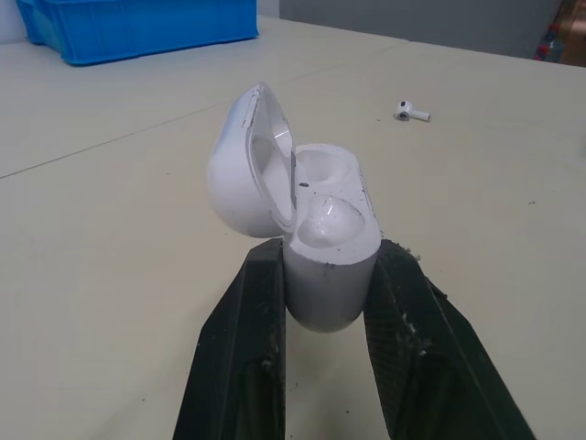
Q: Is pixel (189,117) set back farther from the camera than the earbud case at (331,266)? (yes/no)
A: Yes.
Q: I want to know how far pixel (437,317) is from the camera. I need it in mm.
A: I'd say 64 mm.
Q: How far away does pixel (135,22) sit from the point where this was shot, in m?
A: Roughly 0.432 m.
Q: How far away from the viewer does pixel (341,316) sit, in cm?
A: Roughly 8.2 cm from the viewpoint.
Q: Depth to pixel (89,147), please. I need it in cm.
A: I'd say 25.2 cm.
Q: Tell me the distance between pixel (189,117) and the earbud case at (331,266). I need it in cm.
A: It's about 26.2 cm.
